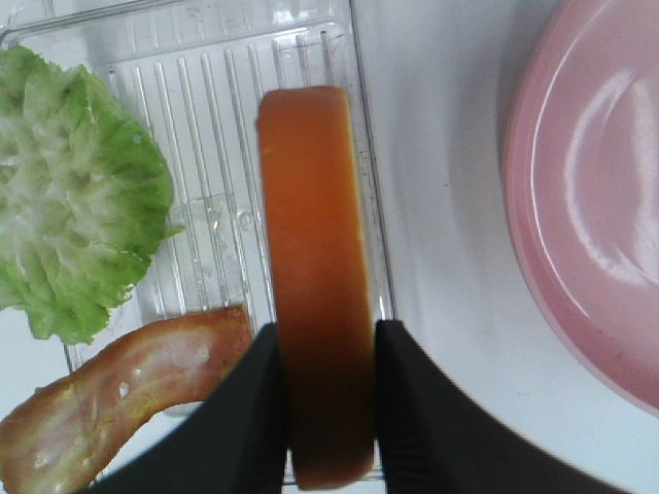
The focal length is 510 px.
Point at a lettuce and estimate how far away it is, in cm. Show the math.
Position in the image: (85, 182)
Edges: (85, 69), (85, 342)
Apparent size = 342 - 69 = 273 px
Real size ≈ 11.3 cm
Depth = focal length * real size / apparent size = 510 * 11.3 / 273 = 21.1 cm
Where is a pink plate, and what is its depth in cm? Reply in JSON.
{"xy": [582, 146], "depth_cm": 21.0}
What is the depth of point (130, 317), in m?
0.252
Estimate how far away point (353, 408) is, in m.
0.099
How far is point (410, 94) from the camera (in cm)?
22.2
